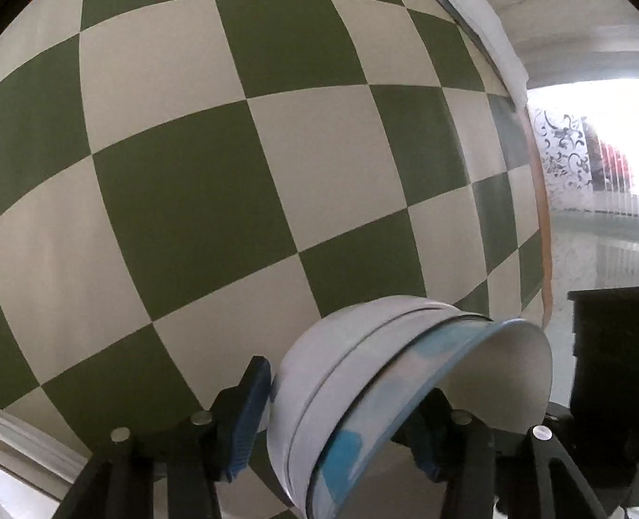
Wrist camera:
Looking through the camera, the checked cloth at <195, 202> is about 12 centimetres away.
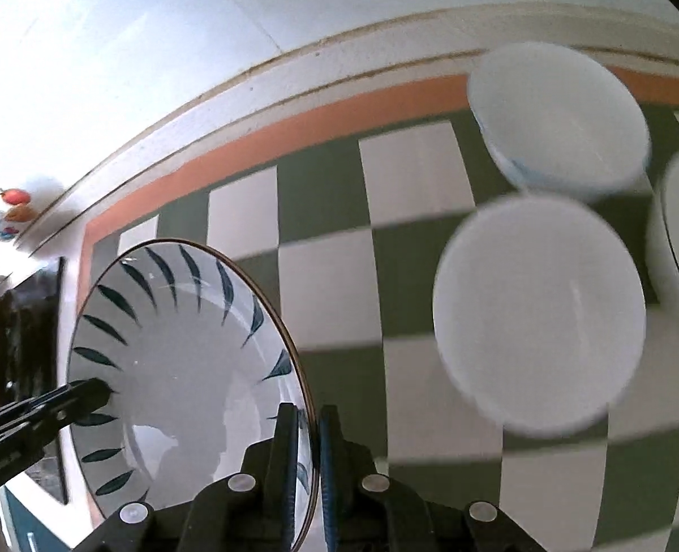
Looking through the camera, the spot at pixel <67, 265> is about 41 centimetres away.
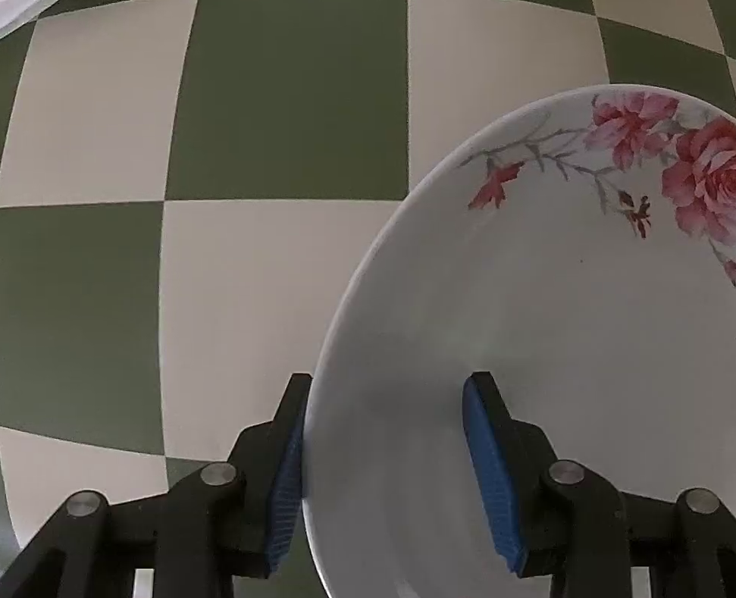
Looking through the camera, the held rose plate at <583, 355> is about 14 centimetres away.
